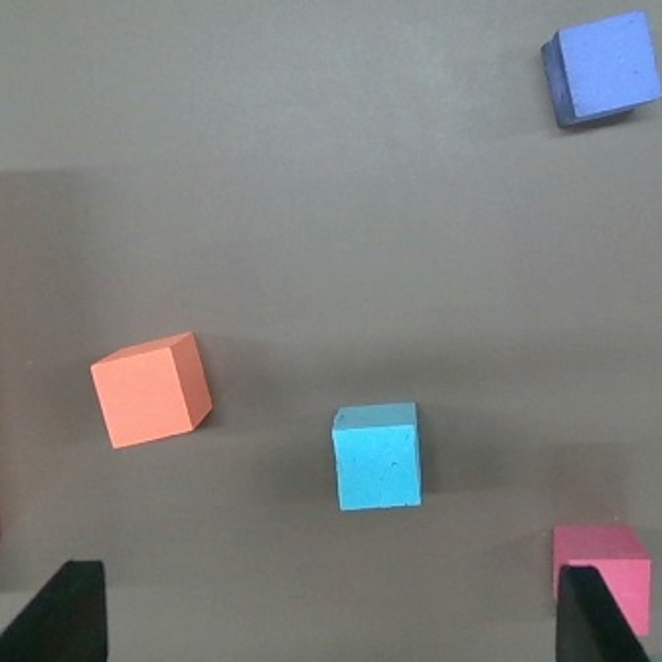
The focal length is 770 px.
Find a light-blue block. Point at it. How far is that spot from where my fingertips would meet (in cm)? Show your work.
Where the fingertips would meet: at (335, 582), depth ≈ 16.4 cm
Light-blue block: at (374, 437), depth ≈ 52.8 cm
Forward = object depth − fingertip depth = 52.8 − 16.4 = 36.4 cm
Right of the fingertips ≈ 0.4 cm
Down from the fingertips ≈ 3.7 cm
Total distance = √(forward² + right² + down²) = √(36.4² + 0.4² + 3.7²) = 36.6 cm
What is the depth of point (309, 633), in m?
0.62
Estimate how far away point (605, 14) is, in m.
0.55
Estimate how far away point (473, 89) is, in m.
0.56
